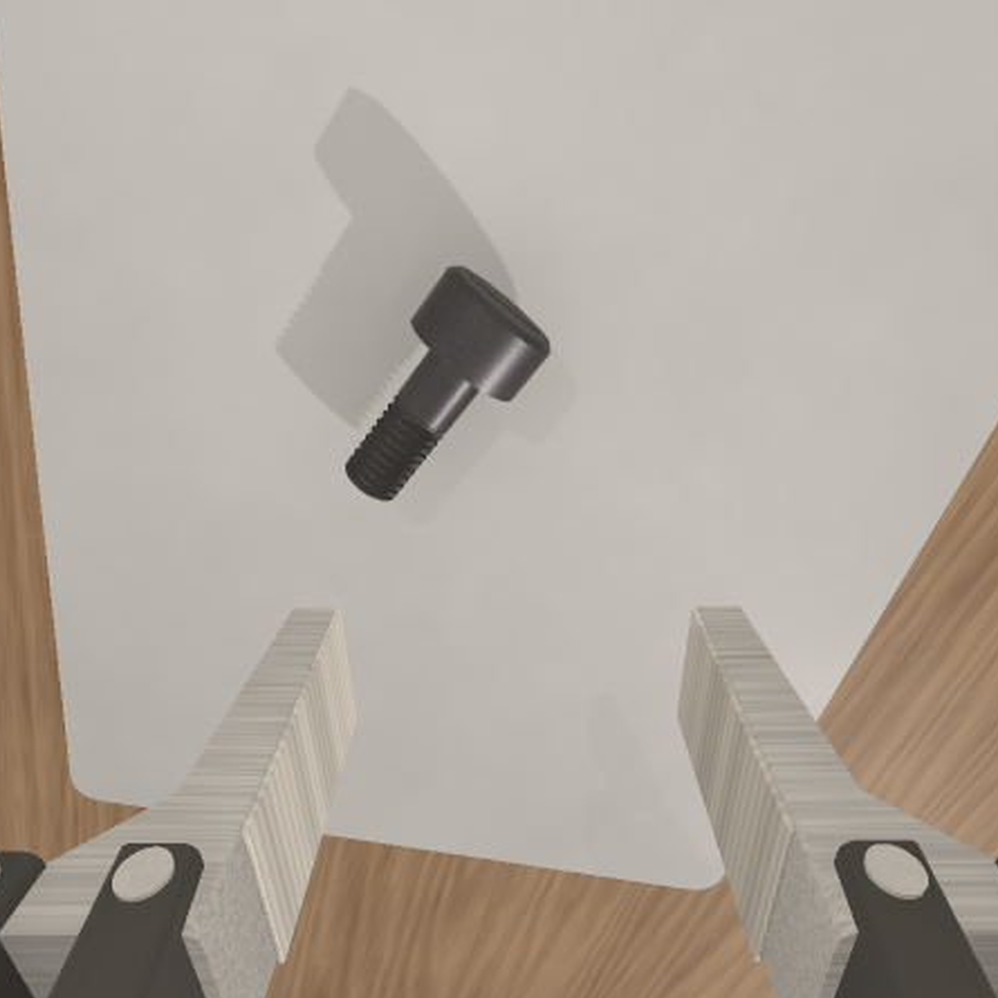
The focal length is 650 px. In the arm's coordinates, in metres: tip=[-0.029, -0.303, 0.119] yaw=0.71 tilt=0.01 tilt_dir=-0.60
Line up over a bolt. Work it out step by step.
Bolt: at (436, 391)
Spot straight below the gripper: (512, 394)
Error right in the picture ~ -0.023 m
Error up in the picture ~ 0.010 m
Picture right, in the arm's axes = (cos(yaw), sin(yaw)) = (cos(0.71), sin(0.71)) = (0.758, 0.652)
Picture up, in the arm's axes = (-sin(yaw), cos(yaw)) = (-0.652, 0.758)
Move = error right * picture right + error up * picture up = -0.023 * (0.758, 0.652) + 0.010 * (-0.652, 0.758) = (-0.024, -0.007) m
New position = tip + move = (-0.029, -0.303) + (-0.024, -0.007) = (-0.053, -0.310) m
Distance to move = sqrt((-0.024)**2 + (-0.007)**2) = 0.025 m
Already lined up (within 0.02 m)? 0.025 >= 0.02, so no
